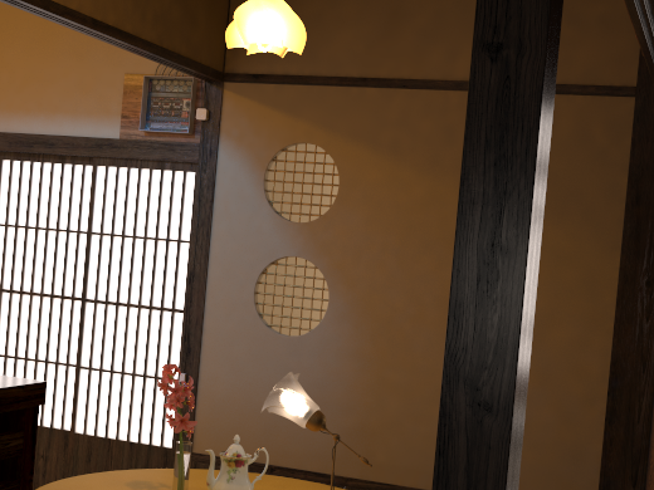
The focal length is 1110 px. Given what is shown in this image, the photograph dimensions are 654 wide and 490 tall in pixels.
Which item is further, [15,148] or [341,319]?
[15,148]

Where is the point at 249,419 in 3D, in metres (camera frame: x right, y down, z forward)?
(-0.41, 0.92, 5.89)

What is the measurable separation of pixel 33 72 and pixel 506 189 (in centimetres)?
530

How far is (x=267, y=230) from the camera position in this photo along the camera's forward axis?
589 cm

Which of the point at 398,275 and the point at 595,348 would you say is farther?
the point at 398,275

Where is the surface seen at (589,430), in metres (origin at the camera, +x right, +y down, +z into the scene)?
(1.25, 0.89, 5.30)

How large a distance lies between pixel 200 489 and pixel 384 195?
2160 mm

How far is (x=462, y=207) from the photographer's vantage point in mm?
1574

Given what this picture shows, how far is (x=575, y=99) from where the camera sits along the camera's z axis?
5.38 metres

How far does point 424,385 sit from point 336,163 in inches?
48.1

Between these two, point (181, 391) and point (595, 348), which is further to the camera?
point (595, 348)

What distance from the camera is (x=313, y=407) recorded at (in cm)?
779

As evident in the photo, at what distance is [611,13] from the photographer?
5.33 metres

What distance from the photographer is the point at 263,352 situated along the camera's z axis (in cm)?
587

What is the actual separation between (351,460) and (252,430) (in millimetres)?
569

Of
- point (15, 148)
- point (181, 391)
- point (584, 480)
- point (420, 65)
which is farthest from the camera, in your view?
point (15, 148)

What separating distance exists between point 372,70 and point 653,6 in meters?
2.37

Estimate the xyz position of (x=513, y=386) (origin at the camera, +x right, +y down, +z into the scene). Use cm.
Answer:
(26, 20, 154)

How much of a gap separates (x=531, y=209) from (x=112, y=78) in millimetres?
4996

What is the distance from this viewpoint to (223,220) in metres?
5.98

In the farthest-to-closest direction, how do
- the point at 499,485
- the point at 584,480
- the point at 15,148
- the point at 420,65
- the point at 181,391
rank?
the point at 15,148 → the point at 420,65 → the point at 584,480 → the point at 181,391 → the point at 499,485

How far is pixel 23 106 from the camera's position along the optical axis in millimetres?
6423

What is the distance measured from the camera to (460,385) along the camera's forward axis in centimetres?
157
